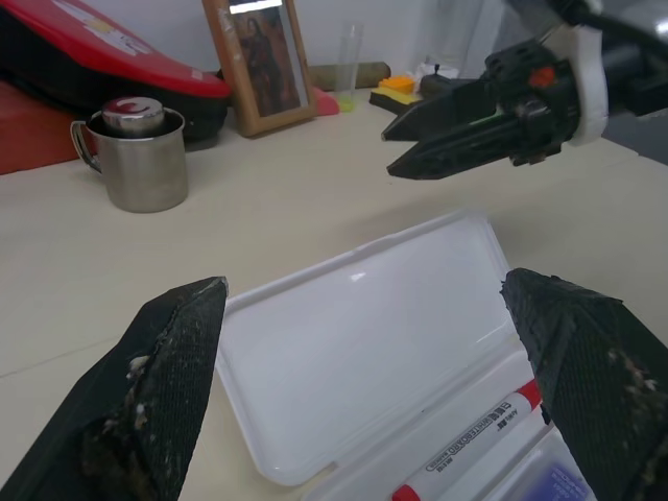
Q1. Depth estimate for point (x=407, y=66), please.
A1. 77.0 centimeters

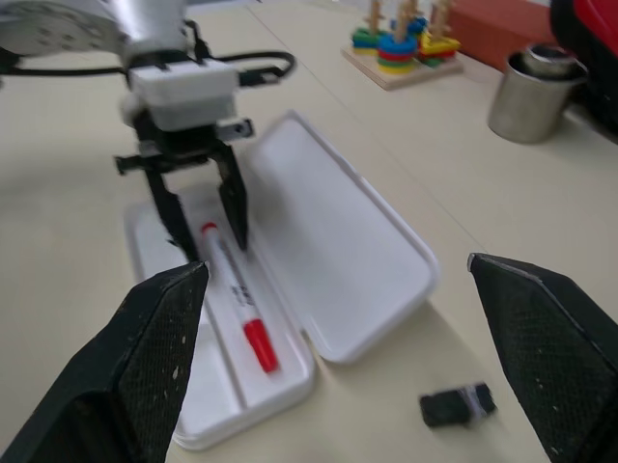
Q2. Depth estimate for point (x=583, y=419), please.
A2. 6.2 centimeters

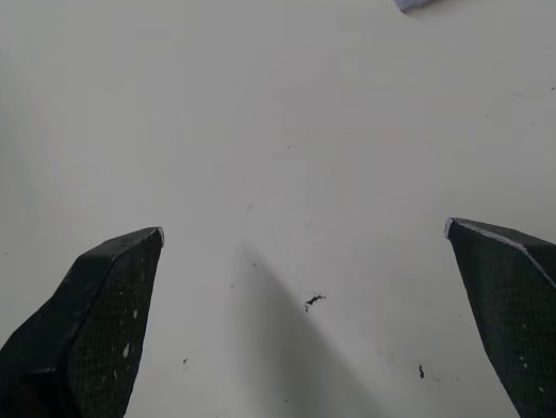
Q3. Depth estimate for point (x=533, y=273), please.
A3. 7.3 centimeters

